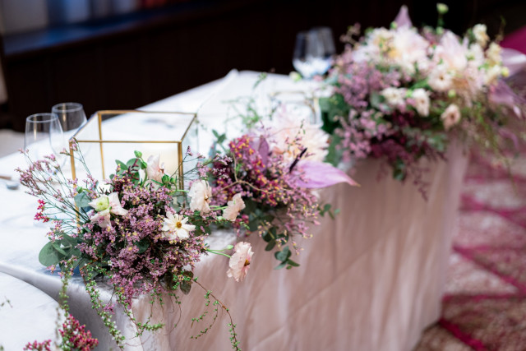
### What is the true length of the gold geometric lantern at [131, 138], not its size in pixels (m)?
0.24

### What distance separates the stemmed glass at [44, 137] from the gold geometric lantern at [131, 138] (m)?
0.23

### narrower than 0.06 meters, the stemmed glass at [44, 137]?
no

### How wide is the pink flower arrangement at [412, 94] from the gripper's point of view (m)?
0.45

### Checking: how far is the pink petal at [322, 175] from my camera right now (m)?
1.73

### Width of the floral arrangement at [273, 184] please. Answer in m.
0.26

